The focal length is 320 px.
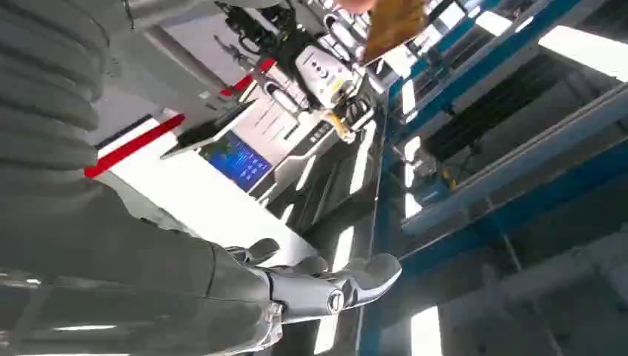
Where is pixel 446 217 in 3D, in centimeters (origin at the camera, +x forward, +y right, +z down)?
(244.8, 100.7, 28.6)

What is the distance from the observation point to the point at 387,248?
2739 mm

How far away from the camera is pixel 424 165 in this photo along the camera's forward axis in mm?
2234

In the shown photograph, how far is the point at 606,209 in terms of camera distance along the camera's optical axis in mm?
1719

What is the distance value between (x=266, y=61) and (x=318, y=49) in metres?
0.378

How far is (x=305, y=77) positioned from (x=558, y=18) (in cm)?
271.8

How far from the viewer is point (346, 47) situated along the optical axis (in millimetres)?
2124

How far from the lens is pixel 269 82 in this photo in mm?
2080

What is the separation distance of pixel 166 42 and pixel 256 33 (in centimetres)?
54.9

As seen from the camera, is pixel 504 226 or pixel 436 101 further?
pixel 436 101

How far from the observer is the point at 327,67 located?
2012 millimetres

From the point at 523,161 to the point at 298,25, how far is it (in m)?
1.751

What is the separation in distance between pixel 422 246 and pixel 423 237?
0.299ft

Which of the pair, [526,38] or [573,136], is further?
[526,38]

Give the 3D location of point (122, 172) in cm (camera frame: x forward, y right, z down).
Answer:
(305.1, -184.2, -7.6)

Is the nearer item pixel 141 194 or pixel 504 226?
pixel 504 226

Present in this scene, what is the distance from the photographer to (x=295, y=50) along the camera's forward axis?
6.692 ft

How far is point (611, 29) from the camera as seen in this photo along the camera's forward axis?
2538 millimetres

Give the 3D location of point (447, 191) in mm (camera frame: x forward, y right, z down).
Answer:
(2251, 936, 80)

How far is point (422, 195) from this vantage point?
2257mm

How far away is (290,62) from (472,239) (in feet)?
5.744
